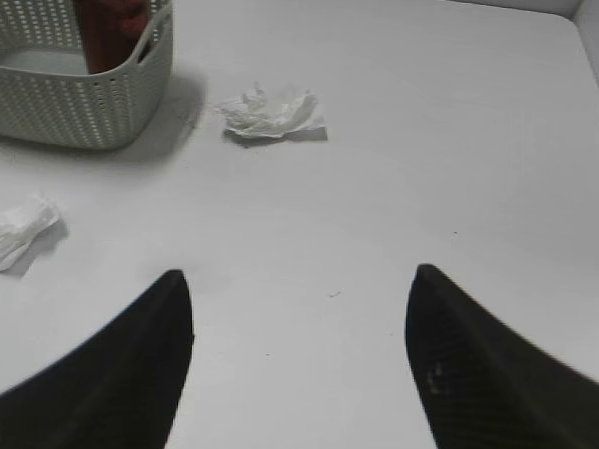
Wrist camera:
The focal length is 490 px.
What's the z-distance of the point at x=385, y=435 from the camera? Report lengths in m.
0.301
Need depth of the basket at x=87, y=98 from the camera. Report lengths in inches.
14.4
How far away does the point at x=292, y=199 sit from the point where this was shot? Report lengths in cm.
41.0
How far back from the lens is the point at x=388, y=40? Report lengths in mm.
554
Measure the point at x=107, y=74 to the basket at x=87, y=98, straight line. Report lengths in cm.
2.4
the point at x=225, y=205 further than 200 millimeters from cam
yes
